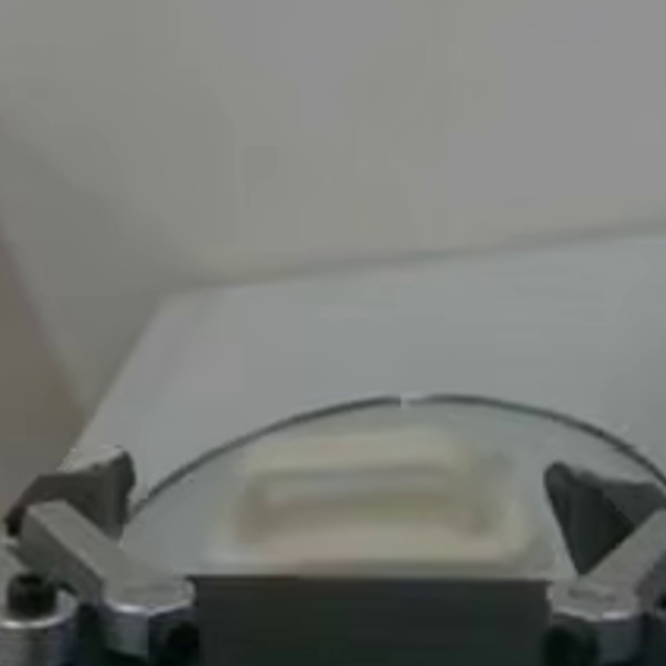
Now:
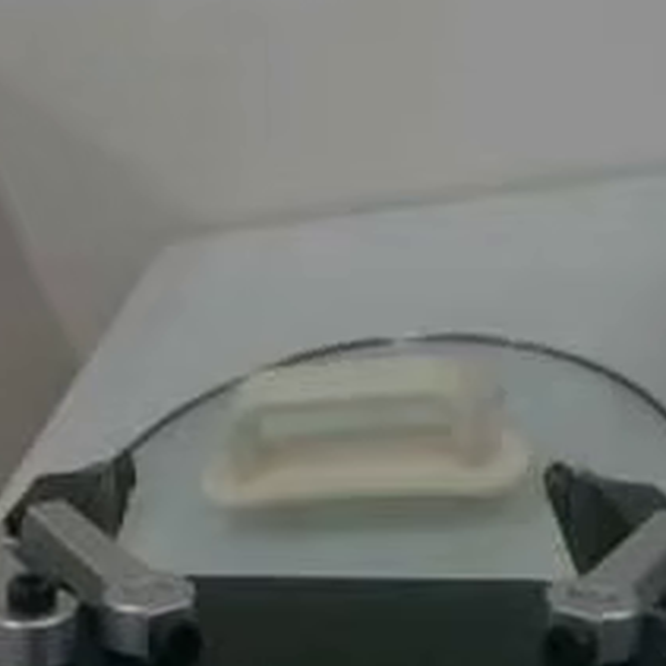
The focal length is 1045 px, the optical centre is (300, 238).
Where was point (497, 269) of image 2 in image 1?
[499, 330]
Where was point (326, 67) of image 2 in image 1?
[332, 126]
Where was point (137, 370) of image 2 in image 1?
[142, 428]
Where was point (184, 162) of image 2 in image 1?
[191, 217]
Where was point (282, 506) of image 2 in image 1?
[285, 572]
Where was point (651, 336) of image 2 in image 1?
[652, 401]
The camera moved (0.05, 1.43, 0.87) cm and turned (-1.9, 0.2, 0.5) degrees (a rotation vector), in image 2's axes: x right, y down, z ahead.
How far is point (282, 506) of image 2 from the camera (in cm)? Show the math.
Match in image 1: (285, 572)
Lens distortion: small
Corrected for the turn = (285, 572) rotated by (1.9, -0.2, -0.5) degrees = (284, 534)
Parallax in y = 534 - 506 = 28 px
Pixels from centre = 534 - 238 = 296 px
Depth = (focal length * move down - pixels from centre * move ahead) / parallax = (1045 * 1.43 - 296 * 0.87) / 28 = (1494.35 - 257.52) / 28 = 1236.83 / 28 = 44.2 cm
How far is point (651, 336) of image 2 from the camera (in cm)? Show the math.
Match in image 1: (652, 401)
Lens distortion: small
Corrected for the turn = (652, 401) rotated by (1.9, -0.2, -0.5) degrees = (648, 362)
Parallax in y = 362 - 336 = 26 px
Pixels from centre = 362 - 238 = 124 px
Depth = (focal length * move down - pixels from centre * move ahead) / parallax = (1045 * 1.43 - 124 * 0.87) / 26 = (1494.35 - 107.88) / 26 = 1386.47 / 26 = 53.3 cm
